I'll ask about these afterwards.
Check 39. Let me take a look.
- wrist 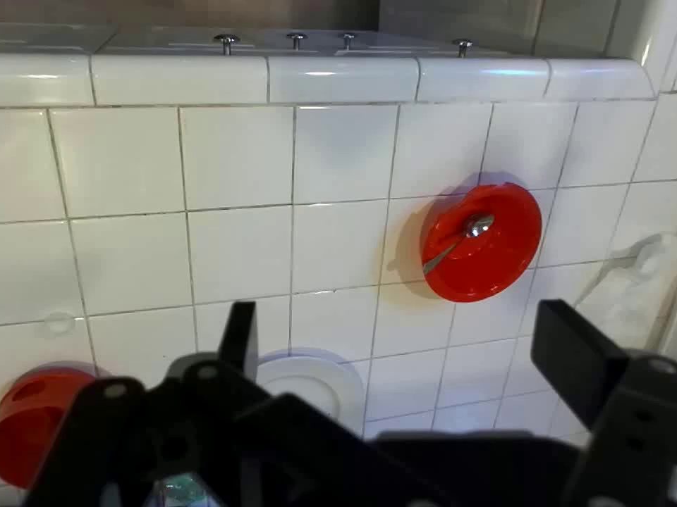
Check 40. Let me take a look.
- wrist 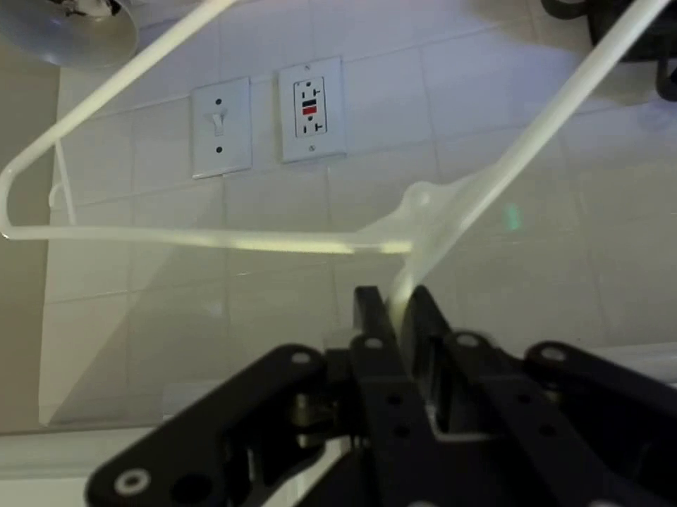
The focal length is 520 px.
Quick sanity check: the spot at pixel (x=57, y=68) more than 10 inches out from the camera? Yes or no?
yes
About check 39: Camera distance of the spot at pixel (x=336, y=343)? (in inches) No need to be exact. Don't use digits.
twenty-six inches
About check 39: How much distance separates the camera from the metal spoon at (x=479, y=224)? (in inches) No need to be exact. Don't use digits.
twenty-four inches
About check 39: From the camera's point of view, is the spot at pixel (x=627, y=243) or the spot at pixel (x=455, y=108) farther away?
the spot at pixel (x=627, y=243)
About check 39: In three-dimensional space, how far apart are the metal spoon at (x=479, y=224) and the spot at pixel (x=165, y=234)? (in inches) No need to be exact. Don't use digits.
fourteen inches
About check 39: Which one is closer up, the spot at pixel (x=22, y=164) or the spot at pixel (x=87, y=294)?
the spot at pixel (x=22, y=164)
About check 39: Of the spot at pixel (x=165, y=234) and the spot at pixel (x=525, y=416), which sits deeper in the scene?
the spot at pixel (x=525, y=416)
